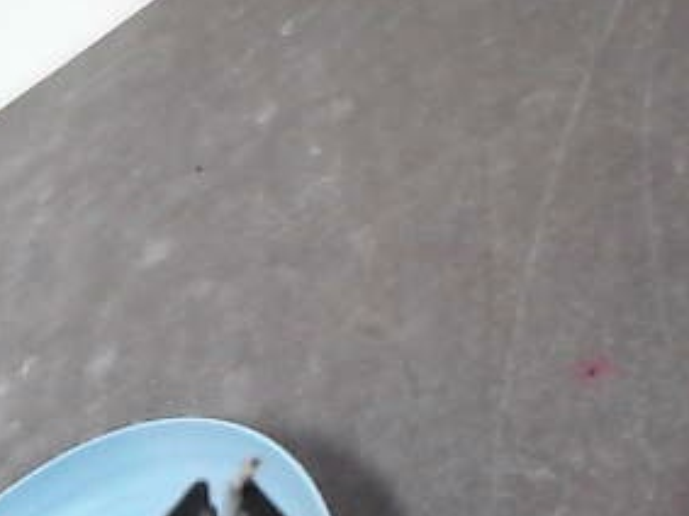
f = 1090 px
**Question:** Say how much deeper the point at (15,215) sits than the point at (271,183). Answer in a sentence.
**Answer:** Measured from the camera, the point at (15,215) sits behind the point at (271,183) by 14.8 centimetres.

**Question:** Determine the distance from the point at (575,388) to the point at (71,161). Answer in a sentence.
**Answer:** The direct distance between the point at (575,388) and the point at (71,161) works out to 40.4 centimetres.

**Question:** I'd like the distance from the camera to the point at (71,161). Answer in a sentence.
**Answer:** The depth of the point at (71,161) is 61.8 centimetres.

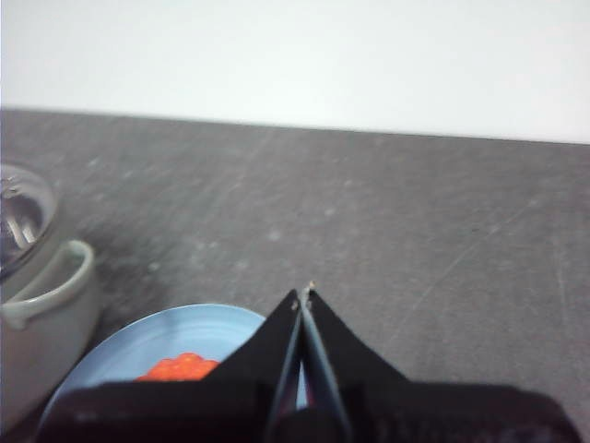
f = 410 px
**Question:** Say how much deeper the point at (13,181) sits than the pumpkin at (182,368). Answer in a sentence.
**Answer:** Measured from the camera, the point at (13,181) sits behind the pumpkin at (182,368) by 7.0 centimetres.

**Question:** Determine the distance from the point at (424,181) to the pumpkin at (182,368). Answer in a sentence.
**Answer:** The direct distance between the point at (424,181) and the pumpkin at (182,368) works out to 44.8 centimetres.

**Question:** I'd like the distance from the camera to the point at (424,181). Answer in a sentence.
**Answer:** The depth of the point at (424,181) is 62.0 centimetres.

